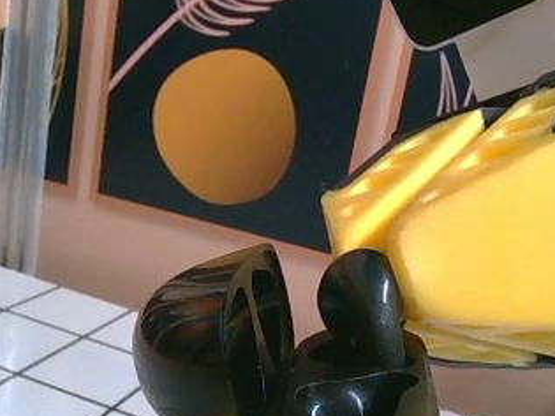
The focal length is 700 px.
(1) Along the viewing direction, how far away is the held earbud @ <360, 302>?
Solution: 9.7 centimetres
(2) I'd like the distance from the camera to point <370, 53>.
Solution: 74.9 centimetres
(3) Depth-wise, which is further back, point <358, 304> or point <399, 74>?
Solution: point <399, 74>
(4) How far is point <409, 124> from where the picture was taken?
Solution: 74.6 centimetres
